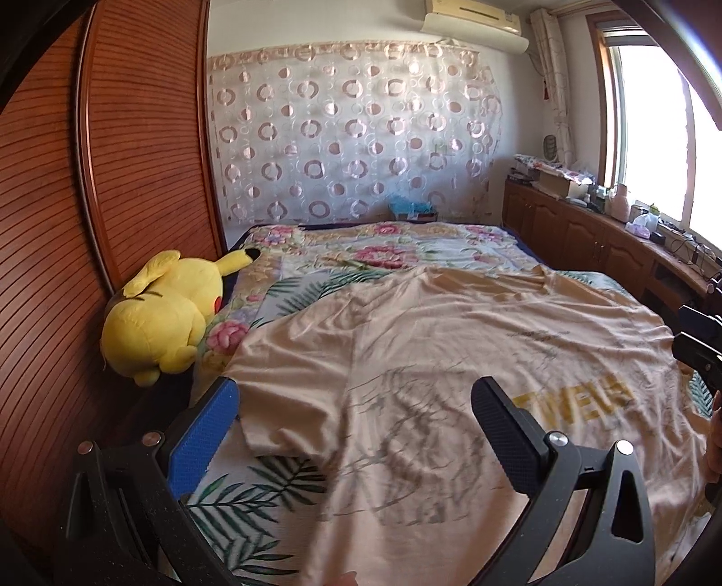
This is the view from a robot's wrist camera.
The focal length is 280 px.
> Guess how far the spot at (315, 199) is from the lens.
189.6 cm.
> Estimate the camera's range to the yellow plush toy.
44.4 cm.
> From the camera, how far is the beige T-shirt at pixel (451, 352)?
26.0 cm.
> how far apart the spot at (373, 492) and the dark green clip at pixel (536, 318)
Dark green clip not visible.
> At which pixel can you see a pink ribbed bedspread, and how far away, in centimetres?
Pink ribbed bedspread not found.
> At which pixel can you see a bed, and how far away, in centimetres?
(406, 243), 122.1 cm
